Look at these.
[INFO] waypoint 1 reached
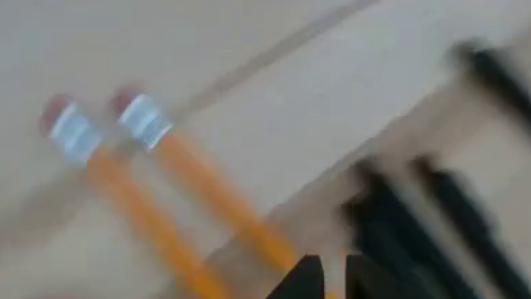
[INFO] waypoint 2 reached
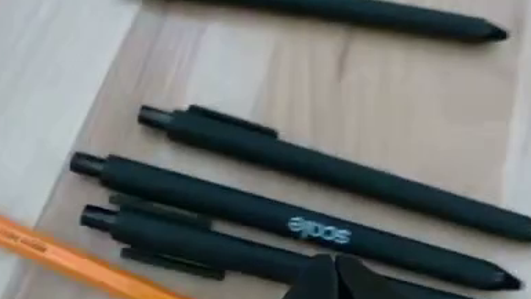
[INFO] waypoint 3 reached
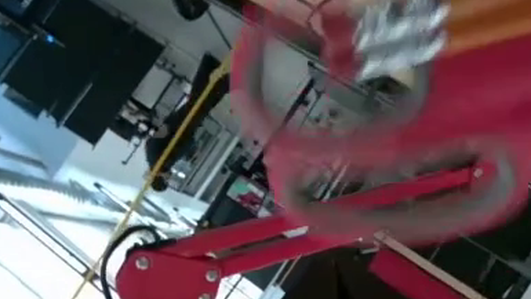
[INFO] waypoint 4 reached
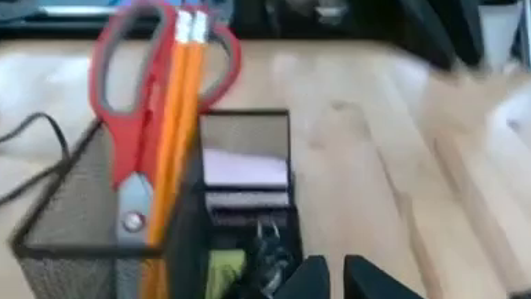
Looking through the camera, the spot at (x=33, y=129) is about 44.7 cm away.
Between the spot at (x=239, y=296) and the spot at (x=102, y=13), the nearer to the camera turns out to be the spot at (x=239, y=296).
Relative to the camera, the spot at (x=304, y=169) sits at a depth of 37.5 cm.
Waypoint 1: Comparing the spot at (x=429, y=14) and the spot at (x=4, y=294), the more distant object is the spot at (x=429, y=14).
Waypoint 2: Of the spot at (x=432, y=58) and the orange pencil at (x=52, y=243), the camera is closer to the orange pencil at (x=52, y=243).
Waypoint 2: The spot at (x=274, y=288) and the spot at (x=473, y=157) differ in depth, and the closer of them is the spot at (x=274, y=288).
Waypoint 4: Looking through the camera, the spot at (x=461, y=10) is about 25.8 cm away.
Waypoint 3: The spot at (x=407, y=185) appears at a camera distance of 28.2 cm.
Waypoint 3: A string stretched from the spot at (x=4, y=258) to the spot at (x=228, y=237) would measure 461.7 cm.
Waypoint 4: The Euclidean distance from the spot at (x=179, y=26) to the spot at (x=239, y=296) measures 14.5 cm.
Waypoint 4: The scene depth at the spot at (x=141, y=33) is 67.8 cm.
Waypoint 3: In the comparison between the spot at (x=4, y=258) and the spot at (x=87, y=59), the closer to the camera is the spot at (x=4, y=258).
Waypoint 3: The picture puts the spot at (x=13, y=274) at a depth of 405.6 cm.
